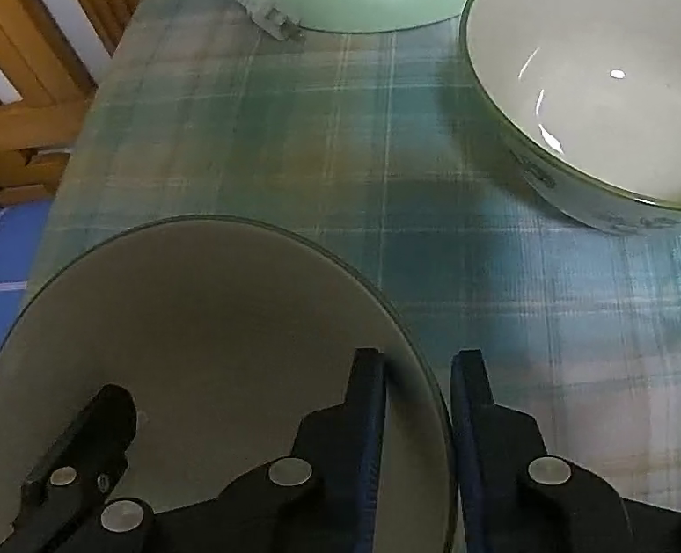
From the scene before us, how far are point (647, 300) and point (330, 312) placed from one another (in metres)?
0.122

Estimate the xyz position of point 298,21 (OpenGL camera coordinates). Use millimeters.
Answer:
(-25, 132, -261)

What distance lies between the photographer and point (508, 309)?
185 millimetres

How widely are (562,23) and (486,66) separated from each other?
5.2cm

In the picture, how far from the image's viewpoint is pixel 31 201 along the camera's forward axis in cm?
66.9

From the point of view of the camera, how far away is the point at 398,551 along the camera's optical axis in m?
0.114

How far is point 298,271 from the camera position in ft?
0.432

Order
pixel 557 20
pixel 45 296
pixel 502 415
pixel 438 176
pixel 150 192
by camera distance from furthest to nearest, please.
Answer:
1. pixel 150 192
2. pixel 438 176
3. pixel 557 20
4. pixel 45 296
5. pixel 502 415

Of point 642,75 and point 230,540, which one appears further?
point 642,75

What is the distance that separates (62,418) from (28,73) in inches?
20.28

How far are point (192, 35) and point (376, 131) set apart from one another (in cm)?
13.3

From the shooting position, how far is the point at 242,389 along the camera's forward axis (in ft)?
0.518

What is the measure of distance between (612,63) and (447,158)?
3.12 inches

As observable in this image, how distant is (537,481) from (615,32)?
18.1 centimetres

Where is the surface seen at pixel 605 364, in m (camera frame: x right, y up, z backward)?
(0.091, -0.032, -0.170)

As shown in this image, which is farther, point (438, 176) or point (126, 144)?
point (126, 144)

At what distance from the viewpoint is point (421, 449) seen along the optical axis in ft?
0.371

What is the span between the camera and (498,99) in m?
0.161

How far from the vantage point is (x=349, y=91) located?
0.782ft

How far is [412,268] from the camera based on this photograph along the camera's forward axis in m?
0.198

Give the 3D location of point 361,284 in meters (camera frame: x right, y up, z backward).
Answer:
(0.005, -0.002, -0.120)

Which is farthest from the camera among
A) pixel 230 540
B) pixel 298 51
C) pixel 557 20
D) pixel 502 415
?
pixel 298 51

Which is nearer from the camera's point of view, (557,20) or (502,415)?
(502,415)
